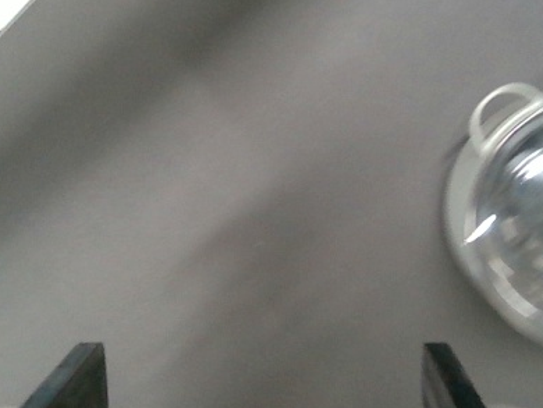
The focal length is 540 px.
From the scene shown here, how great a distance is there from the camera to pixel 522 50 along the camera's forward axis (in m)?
0.58

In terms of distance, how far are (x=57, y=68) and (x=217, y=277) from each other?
0.32 metres

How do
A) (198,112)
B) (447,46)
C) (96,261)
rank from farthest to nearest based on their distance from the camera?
(96,261) → (198,112) → (447,46)

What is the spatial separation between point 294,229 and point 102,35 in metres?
0.33

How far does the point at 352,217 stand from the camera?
633 mm

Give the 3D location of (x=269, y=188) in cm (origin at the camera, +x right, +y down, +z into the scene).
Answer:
(-0.2, -1.9, 64.3)

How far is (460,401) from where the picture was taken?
119mm

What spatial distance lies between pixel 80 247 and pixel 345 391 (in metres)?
0.38

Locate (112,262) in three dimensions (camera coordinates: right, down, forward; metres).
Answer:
(-0.199, 0.072, 0.686)

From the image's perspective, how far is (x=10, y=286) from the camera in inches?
28.03

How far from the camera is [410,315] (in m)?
0.64

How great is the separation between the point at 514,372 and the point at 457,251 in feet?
0.60

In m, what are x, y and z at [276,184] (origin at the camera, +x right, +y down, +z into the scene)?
(0.006, -0.024, 0.641)

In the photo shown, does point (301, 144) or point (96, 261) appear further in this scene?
point (96, 261)

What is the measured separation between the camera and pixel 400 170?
24.30 inches

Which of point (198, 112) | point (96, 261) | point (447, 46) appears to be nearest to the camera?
point (447, 46)

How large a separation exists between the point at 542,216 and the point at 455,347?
0.599 feet

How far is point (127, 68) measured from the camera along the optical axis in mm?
649

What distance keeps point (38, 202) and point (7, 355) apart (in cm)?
21.0

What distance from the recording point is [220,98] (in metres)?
0.64

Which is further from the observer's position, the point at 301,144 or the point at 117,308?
the point at 117,308

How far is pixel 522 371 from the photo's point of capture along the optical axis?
63.0cm
